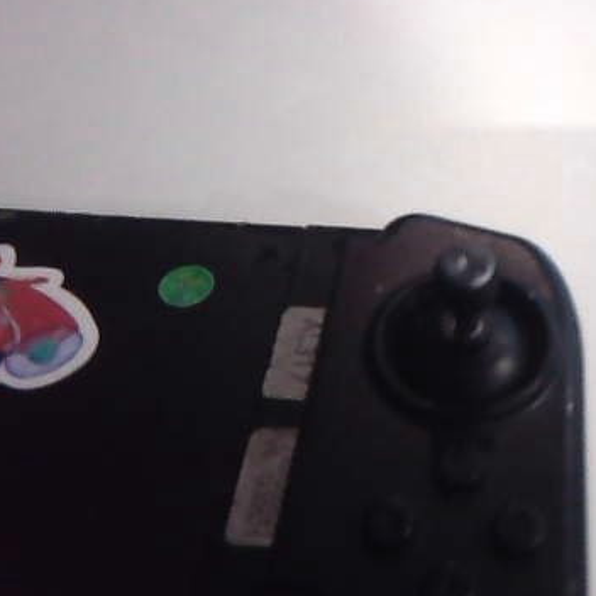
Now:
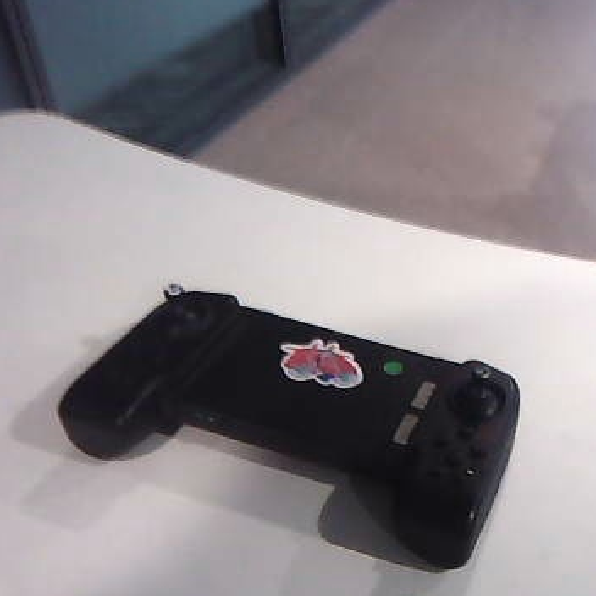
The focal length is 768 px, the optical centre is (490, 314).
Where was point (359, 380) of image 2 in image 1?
[88, 348]
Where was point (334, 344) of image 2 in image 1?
[0, 251]
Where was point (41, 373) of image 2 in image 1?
out of view
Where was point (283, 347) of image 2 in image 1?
out of view
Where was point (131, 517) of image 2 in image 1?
out of view
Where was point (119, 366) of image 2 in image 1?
out of view
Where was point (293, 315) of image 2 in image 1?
out of view
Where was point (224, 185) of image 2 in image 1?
out of view
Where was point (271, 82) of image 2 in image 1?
out of view
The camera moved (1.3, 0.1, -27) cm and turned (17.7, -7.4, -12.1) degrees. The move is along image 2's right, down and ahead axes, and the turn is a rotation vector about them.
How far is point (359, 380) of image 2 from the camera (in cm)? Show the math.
Match in image 1: (88, 348)
Lens distortion: small
Corrected for the turn = (88, 348) rotated by (-17.7, 7.4, 12.1) degrees = (169, 509)
Disparity in x = 169 − 359 = -190 px
Pixels from centre = 169 − 490 = -321 px
Depth = (focal length × move right − pixels from centre × move ahead) / disparity = (768 × 1.3 − (-321) × (-27)) / (-190) = (998.4 − 8667) / (-190) = -7668.6 / (-190) = 40.4 cm
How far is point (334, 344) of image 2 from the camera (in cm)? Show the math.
Match in image 1: (0, 251)
Lens distortion: small
Corrected for the turn = (0, 251) rotated by (-17.7, 7.4, 12.1) degrees = (126, 400)
Disparity in x = 126 − 334 = -208 px
Pixels from centre = 126 − 490 = -364 px
Depth = (focal length × move right − pixels from centre × move ahead) / disparity = (768 × 1.3 − (-364) × (-27)) / (-208) = (998.4 − 9828) / (-208) = -8829.6 / (-208) = 42.5 cm
